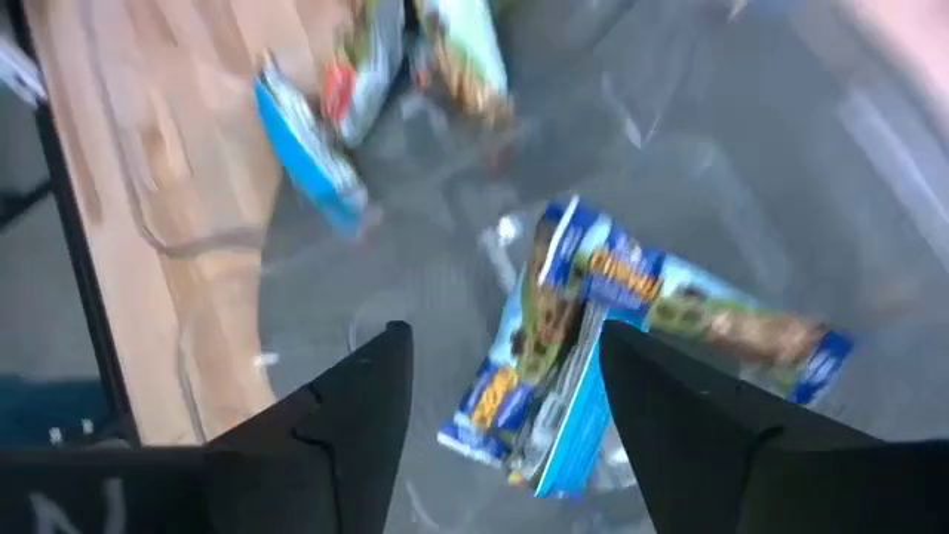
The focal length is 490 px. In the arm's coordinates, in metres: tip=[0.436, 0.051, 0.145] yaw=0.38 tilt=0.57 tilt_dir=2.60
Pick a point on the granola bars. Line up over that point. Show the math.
Granola bars: pixel (583, 422)
Spot straight below the gripper: (591, 324)
Error right in the image ≈ -0.004 m
Error up in the image ≈ -0.045 m
Image right, in the arm's axes = (cos(yaw), sin(yaw)) = (cos(0.38), sin(0.38)) = (0.929, 0.371)
Image up, in the arm's axes = (-sin(yaw), cos(yaw)) = (-0.371, 0.929)
Move = error right · image right + error up · image up = -0.004 · (0.929, 0.371) + (-0.045) · (-0.371, 0.929) = (0.013, -0.043) m
New position = tip + move = (0.436, 0.051) + (0.013, -0.043) = (0.449, 0.008) m
Distance to move = √(0.013² + (-0.043)²) = 0.045 m
Lined up before the move (within 0.02 m)? 0.045 ≥ 0.02, so no
